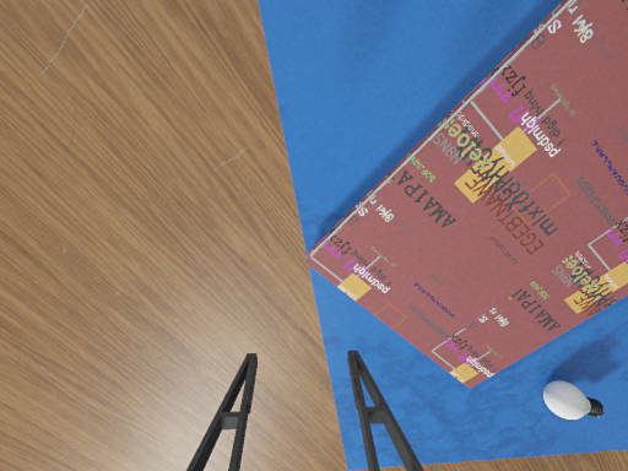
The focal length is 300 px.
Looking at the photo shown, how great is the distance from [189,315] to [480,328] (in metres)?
0.18

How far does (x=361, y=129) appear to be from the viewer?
0.471 ft

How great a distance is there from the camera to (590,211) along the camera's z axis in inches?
5.92

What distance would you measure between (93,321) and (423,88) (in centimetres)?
24.2

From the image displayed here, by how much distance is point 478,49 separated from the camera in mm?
129

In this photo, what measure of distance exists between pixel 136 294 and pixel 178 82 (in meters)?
0.13

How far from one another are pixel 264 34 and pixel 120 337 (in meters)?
0.21

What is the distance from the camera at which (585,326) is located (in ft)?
0.64

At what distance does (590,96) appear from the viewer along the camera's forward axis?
0.419 feet

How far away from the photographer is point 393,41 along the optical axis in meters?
0.13

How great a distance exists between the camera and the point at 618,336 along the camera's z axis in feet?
0.65

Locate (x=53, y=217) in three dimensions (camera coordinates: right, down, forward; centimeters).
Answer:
(-14.6, -1.0, 16.6)

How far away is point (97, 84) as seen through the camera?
137 mm

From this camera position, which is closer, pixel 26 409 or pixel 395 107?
pixel 395 107

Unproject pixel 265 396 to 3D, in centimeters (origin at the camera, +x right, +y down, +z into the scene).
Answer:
(-3.7, 12.5, 23.0)

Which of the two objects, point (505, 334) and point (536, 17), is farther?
point (505, 334)

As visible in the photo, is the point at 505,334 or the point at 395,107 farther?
the point at 505,334
